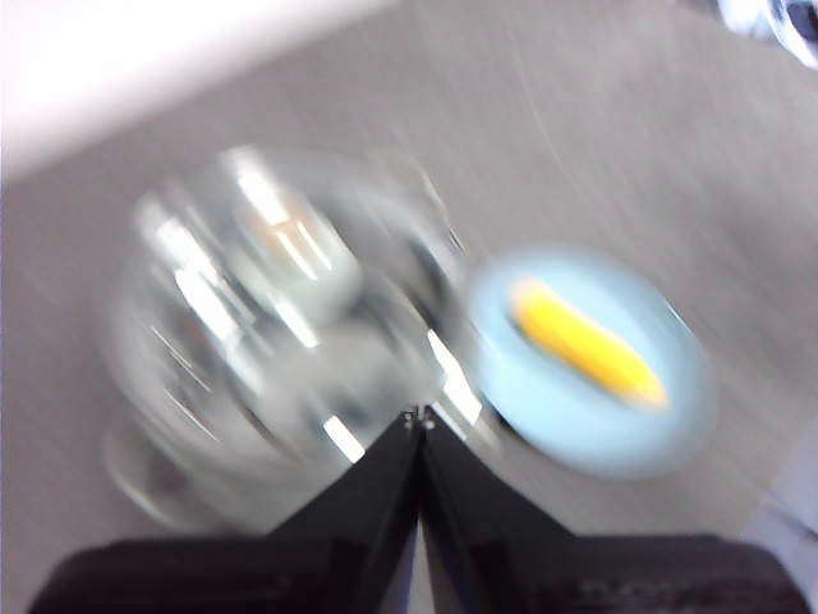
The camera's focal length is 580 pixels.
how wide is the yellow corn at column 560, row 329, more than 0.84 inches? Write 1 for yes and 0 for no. 1
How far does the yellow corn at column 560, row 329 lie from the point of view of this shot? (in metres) 0.507 metres.
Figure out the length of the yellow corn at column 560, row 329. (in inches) 6.5 inches.
